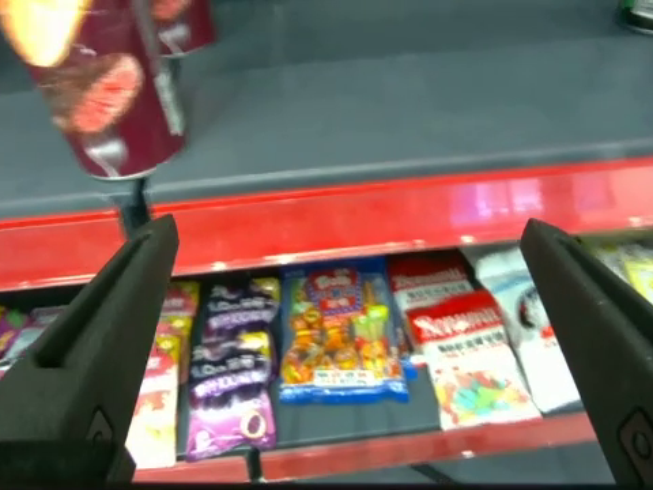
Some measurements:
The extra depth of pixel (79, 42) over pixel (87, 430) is 5.1 in.
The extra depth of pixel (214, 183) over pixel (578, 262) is 5.3 in.
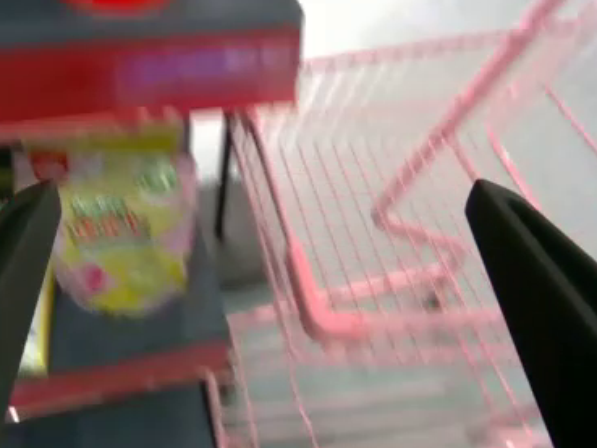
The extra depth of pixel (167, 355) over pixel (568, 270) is 19.1 in.
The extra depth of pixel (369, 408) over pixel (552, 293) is 40.1 in.
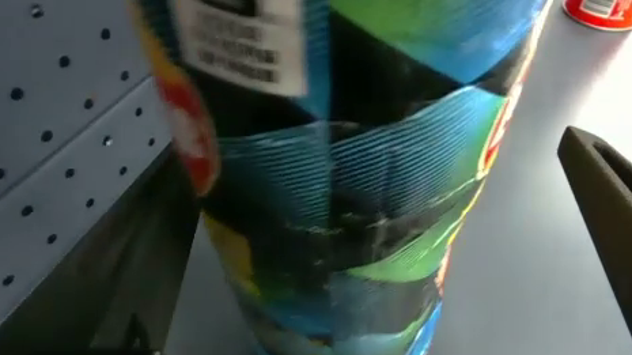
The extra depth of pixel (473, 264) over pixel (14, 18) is 1.3 in.
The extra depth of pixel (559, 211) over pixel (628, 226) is 6.4 in.
